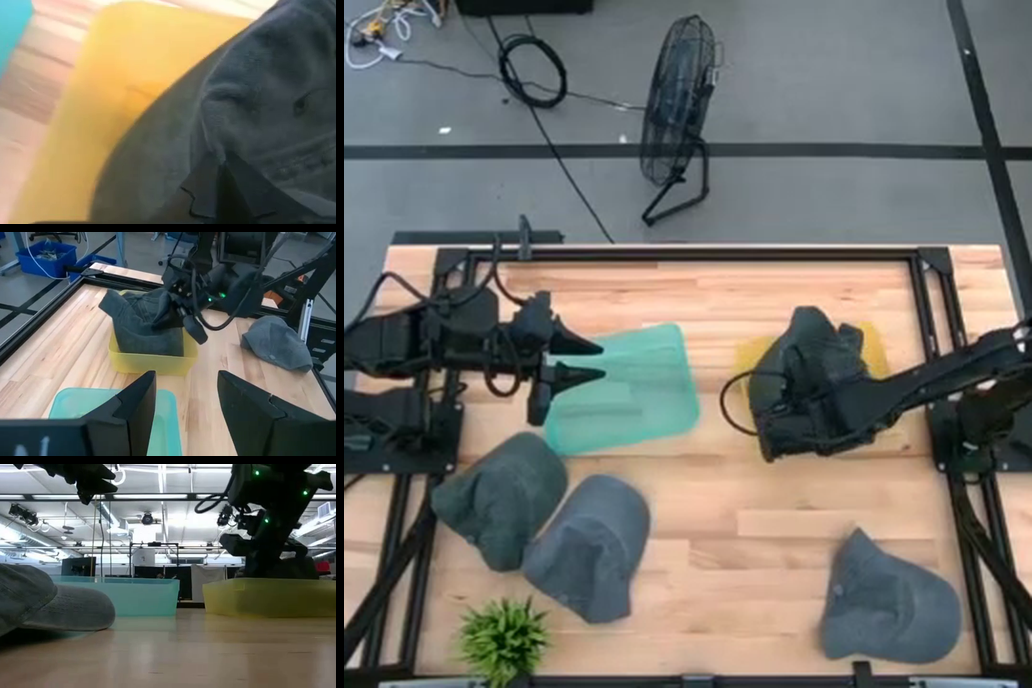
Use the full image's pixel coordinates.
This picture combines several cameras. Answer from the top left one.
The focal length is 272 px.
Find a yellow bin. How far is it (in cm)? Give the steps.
Pixel: (95, 134)
Edge pixels: (12, 214), (180, 8)
Span in pixels = √((180 − 12)² + (214 − 8)²) = 266 px
Real span ≈ 20.6 cm
Depth = focal length × real span / span in pixels = 272 × 20.6 / 266 = 21.1 cm
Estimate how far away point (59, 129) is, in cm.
19.4
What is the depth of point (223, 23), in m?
0.245
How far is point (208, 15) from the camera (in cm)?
24.7
